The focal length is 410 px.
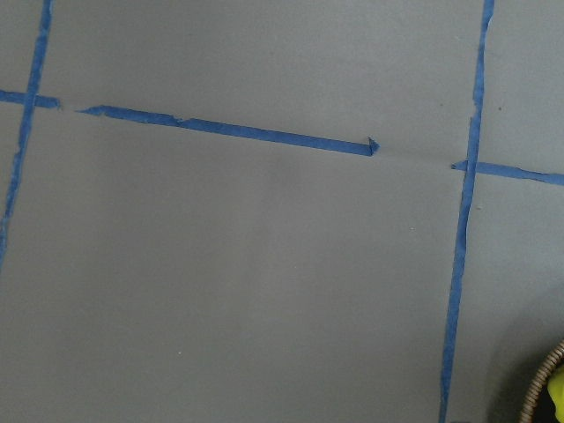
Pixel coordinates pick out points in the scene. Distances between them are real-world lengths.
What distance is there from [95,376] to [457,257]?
1.080 ft

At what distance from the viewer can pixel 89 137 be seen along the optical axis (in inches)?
13.91

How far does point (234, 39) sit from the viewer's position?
36.6cm

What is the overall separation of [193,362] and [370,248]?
0.597 feet

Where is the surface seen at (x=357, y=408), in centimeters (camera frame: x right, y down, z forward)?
(6.4, 17.2, 35.2)

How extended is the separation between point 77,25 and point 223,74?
13.6 cm

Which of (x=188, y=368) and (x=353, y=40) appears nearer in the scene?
(x=188, y=368)

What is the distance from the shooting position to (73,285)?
1.133 feet

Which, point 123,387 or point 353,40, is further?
point 353,40

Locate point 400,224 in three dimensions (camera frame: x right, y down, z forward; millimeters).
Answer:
(105, 13, 363)

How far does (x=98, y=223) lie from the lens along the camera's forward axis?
0.350 metres

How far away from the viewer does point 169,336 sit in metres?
0.347

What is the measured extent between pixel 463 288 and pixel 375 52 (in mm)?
227

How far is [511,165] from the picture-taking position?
1.219 ft

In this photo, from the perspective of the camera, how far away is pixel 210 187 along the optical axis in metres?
0.357

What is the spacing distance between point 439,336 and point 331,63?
261 mm

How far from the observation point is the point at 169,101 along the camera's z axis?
0.359m

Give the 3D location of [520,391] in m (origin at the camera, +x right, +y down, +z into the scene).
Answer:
(0.210, 0.161, 0.359)

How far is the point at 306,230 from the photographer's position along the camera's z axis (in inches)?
14.12

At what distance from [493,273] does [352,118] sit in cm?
18.8
